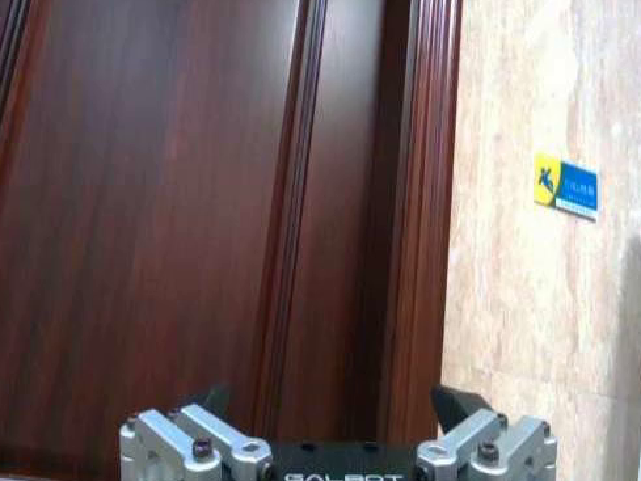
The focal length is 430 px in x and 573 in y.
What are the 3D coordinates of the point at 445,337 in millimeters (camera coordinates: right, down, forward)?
(175, 102, 597)

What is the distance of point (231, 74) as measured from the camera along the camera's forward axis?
0.68 m

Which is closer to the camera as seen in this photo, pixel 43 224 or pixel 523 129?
pixel 43 224

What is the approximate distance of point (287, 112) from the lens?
0.69m

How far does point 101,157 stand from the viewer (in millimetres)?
606

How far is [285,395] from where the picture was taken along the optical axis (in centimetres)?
62.0

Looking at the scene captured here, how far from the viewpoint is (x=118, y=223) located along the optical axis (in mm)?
598

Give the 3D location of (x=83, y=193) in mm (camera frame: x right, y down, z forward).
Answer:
(-336, -50, 591)

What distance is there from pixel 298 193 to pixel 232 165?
10.6 centimetres

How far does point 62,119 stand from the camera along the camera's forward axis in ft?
1.96

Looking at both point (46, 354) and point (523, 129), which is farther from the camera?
point (523, 129)

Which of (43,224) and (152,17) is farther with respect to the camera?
(152,17)

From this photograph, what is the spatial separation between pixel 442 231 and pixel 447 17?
0.834 feet

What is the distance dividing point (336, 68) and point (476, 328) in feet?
1.26

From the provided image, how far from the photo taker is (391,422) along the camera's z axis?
55.5 centimetres

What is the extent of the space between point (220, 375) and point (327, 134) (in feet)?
1.08

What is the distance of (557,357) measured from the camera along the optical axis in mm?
637

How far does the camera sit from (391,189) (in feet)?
2.13

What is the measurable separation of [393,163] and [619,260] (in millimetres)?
391

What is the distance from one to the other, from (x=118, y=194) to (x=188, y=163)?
0.10 meters

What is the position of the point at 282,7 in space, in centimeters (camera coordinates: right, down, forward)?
(-6.4, -29.4, 71.8)
